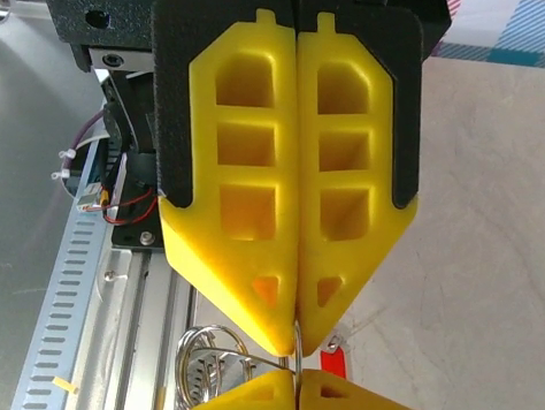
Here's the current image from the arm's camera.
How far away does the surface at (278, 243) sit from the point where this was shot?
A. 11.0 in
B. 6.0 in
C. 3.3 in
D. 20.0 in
C
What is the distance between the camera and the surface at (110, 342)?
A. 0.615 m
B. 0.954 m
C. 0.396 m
C
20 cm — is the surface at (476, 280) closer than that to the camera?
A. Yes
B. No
B
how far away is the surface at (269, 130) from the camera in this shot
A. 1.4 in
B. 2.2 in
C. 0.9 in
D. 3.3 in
D
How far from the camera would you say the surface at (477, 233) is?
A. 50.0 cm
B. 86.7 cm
A
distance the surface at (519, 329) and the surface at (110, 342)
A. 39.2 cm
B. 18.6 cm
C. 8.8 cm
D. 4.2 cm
A
